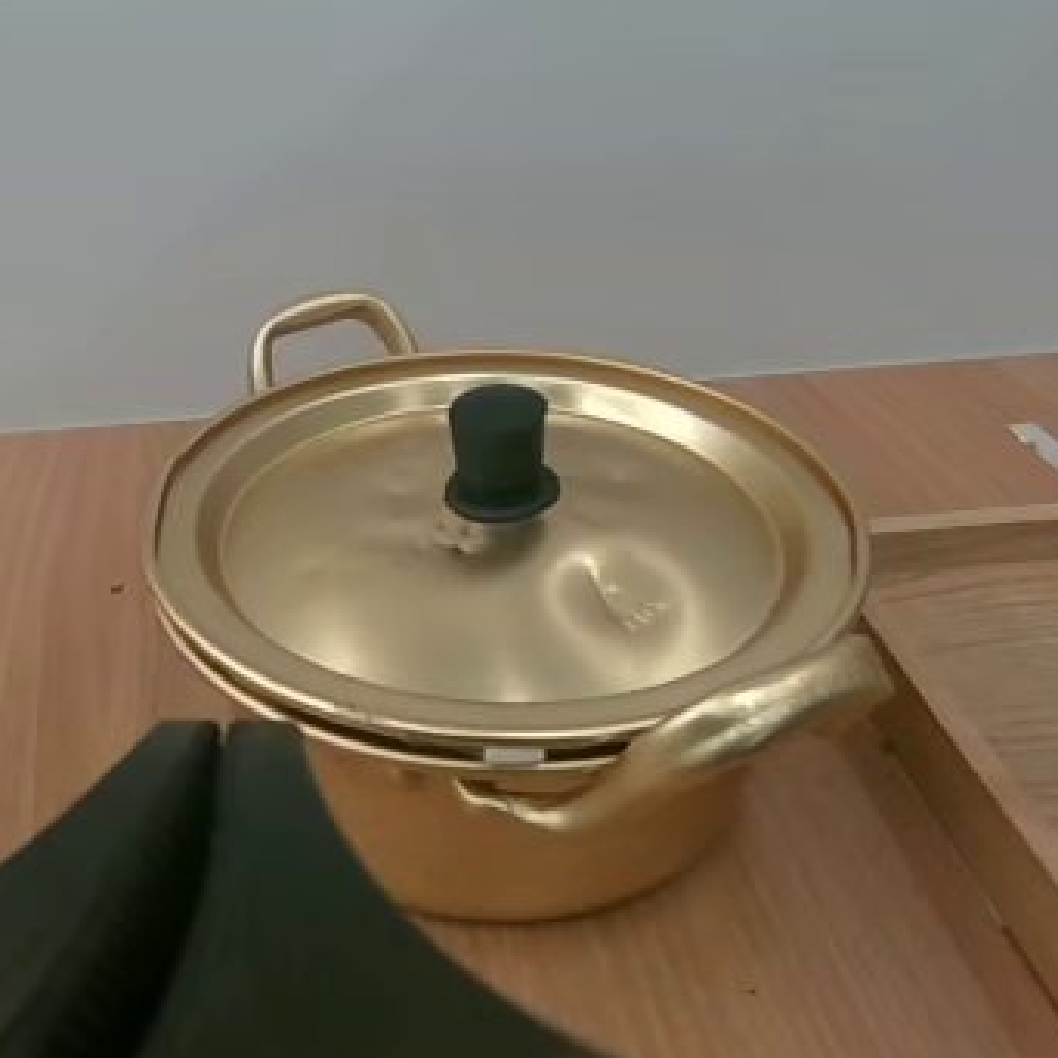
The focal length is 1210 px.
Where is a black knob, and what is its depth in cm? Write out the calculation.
Location: (502, 484)
Edges: (502, 385), (502, 521)
Apparent span = 521 − 385 = 136 px
Physical span ≈ 3.2 cm
Depth = focal length × physical span / apparent span = 1210 × 3.2 / 136 = 28.5 cm
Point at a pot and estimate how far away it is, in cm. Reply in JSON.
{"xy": [536, 586], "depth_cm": 26.1}
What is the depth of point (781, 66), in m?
0.44
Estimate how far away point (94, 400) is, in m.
0.49
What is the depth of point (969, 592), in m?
0.36
